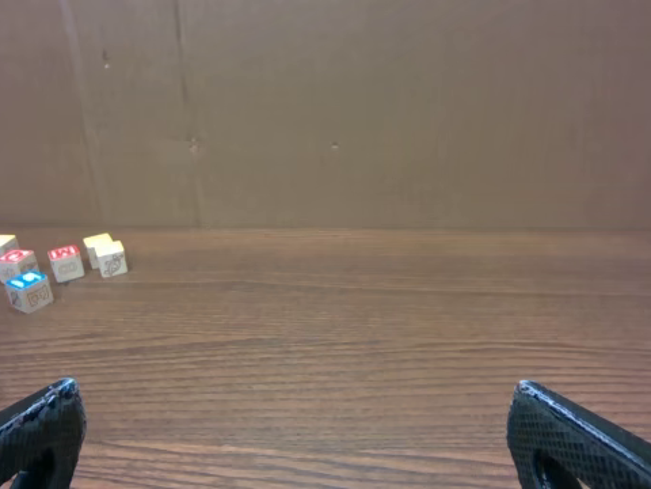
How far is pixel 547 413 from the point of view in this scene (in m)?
0.084

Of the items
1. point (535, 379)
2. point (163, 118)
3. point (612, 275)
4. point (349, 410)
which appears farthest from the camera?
point (163, 118)

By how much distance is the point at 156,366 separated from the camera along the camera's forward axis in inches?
14.47

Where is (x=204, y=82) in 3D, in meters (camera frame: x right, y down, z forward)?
(-0.154, -0.205, 0.544)

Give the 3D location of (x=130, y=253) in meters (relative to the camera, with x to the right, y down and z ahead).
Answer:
(-0.254, 0.011, 0.556)

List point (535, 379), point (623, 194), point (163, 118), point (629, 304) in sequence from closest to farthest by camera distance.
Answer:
point (535, 379)
point (629, 304)
point (163, 118)
point (623, 194)

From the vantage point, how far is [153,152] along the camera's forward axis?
0.583 metres

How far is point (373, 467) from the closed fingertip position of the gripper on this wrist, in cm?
22.6

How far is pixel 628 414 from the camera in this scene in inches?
13.18

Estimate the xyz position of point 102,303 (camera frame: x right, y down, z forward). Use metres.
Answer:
(-0.238, 0.063, 0.451)

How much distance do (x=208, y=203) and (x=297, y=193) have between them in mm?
129

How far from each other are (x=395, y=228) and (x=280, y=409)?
0.360 meters

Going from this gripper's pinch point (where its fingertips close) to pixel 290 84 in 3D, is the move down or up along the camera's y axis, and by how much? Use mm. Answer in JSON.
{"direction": "up", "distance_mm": 233}

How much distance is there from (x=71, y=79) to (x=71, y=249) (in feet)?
0.744

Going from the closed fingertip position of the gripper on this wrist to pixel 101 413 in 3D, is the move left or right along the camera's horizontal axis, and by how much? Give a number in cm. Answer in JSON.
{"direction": "left", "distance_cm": 16.2}

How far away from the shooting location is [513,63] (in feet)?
1.756

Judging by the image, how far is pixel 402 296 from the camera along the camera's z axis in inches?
18.61

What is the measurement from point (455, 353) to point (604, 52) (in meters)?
0.404

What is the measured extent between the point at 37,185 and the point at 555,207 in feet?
2.398

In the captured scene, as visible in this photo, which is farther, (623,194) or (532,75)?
(623,194)

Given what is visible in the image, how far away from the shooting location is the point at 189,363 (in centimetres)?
37.2

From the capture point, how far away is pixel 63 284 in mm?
483

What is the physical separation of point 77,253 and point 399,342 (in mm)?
370

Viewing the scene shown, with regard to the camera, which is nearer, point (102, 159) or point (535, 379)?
point (535, 379)

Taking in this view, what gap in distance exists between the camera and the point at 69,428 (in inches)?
3.40

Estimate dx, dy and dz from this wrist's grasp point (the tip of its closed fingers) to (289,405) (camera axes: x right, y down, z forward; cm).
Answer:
(-2.0, 8.8, 23.9)
